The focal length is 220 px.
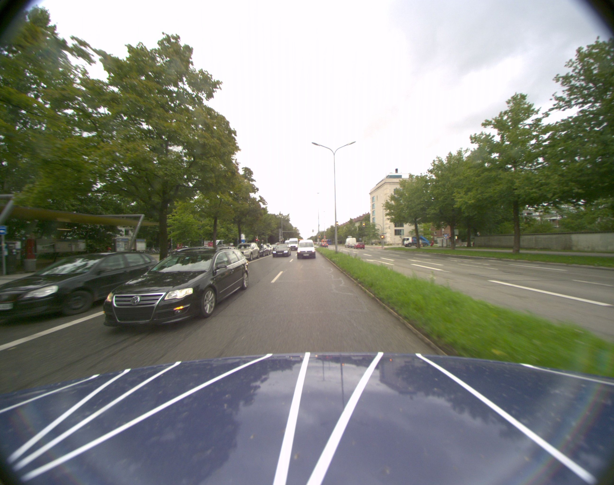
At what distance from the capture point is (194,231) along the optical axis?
1058 inches

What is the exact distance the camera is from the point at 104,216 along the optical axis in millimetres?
20294

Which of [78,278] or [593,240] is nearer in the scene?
[78,278]

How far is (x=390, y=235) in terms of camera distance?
7492cm

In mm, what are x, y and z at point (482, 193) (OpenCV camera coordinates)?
(16765, -4949, 20754)

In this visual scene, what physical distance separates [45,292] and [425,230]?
3131 inches

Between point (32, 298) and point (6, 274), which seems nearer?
point (32, 298)

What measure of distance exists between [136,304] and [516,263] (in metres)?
20.6

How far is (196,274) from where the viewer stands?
6210 millimetres

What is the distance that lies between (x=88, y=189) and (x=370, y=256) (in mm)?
21152

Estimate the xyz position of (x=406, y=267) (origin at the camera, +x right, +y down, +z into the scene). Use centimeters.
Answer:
(581, 133, 1278)

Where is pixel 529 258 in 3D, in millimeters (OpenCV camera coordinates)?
(16749, 1015, 16354)

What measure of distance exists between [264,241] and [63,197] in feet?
235

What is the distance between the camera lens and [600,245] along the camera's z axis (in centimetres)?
2172

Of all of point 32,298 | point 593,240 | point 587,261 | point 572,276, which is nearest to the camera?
point 32,298

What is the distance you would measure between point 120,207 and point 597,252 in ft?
154

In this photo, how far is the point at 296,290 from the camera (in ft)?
24.4

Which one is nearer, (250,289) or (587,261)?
(250,289)

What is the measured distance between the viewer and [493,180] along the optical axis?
19648 mm

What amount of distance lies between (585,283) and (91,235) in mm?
37153

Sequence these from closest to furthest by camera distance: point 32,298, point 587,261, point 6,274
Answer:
point 32,298 → point 6,274 → point 587,261

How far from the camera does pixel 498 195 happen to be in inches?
654

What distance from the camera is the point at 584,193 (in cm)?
1415
